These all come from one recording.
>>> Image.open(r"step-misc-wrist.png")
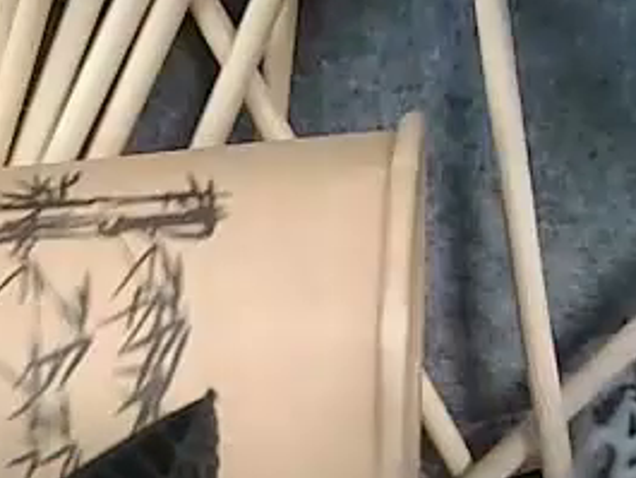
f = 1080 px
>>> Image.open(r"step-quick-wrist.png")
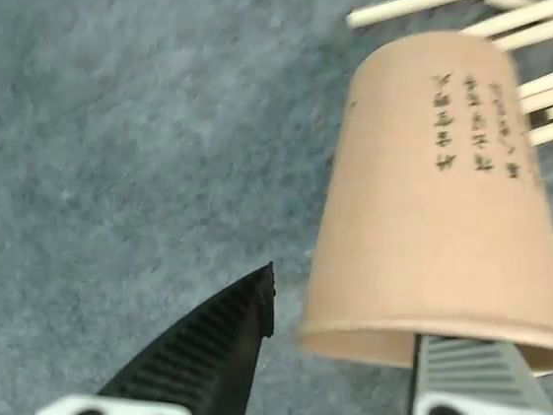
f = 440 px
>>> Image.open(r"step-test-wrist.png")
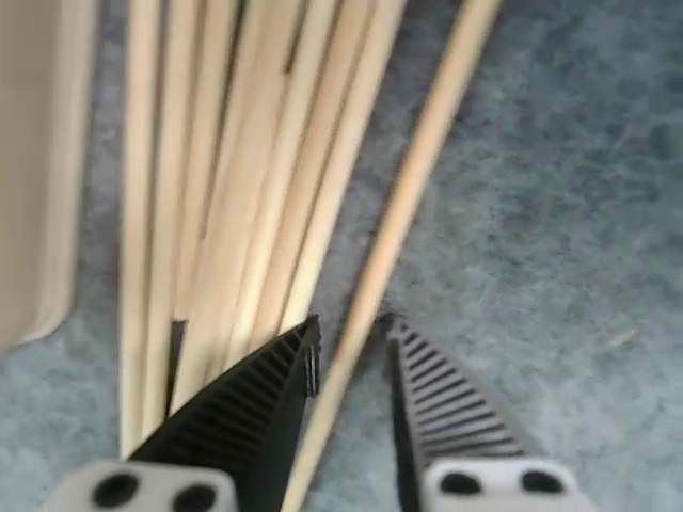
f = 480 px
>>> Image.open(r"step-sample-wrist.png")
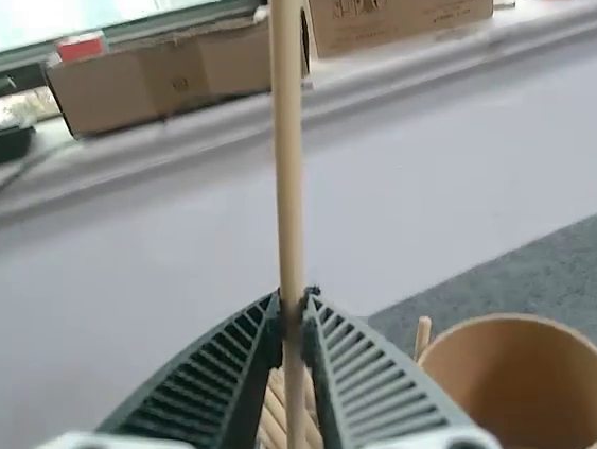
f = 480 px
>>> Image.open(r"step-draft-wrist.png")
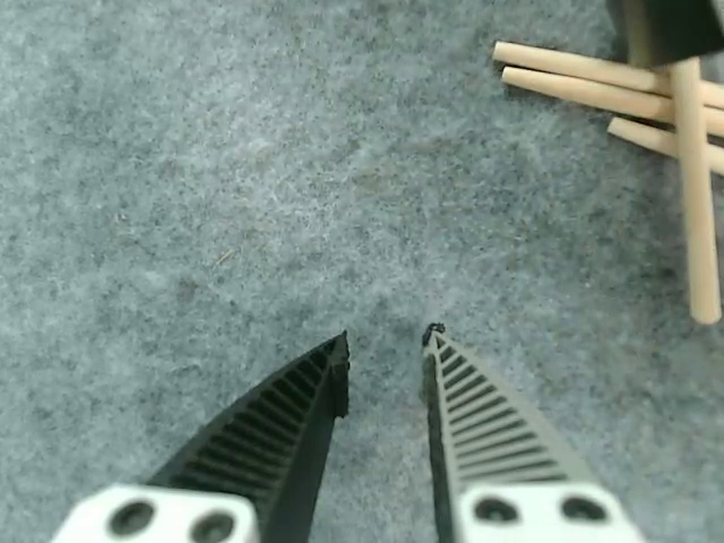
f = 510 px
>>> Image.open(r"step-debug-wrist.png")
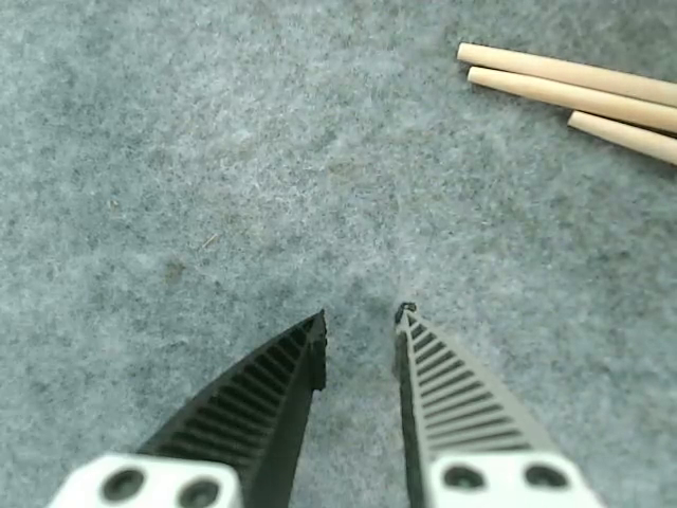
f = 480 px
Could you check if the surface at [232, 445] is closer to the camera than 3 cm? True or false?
False.

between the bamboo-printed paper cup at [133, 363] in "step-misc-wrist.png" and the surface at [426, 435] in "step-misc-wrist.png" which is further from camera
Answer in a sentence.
The surface at [426, 435] in "step-misc-wrist.png" is deeper.

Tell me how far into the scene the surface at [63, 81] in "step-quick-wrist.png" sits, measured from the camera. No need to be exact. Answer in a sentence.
The depth is 20 cm.

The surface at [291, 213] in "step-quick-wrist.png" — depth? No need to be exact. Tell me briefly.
Maybe 19 cm.

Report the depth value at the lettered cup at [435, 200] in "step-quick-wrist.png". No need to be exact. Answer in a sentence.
The depth is 10 cm.

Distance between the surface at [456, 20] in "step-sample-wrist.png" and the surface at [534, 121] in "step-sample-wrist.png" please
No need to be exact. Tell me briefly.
roughly 14 cm

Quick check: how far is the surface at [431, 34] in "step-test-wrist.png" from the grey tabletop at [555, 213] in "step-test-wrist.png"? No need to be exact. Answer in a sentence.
My estimate is 5 cm.

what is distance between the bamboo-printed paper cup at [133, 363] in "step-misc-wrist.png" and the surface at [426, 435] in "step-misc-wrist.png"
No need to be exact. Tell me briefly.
Roughly 9 cm in a straight line.

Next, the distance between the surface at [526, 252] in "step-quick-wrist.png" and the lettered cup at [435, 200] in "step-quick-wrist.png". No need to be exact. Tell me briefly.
roughly 2 cm

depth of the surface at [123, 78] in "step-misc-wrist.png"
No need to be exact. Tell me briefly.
Roughly 20 cm from the viewpoint.

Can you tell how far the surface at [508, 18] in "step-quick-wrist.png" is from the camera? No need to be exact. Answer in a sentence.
The camera is 15 cm from the surface at [508, 18] in "step-quick-wrist.png".

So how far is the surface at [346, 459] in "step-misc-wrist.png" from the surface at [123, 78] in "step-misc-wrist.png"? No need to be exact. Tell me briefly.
Roughly 10 cm.

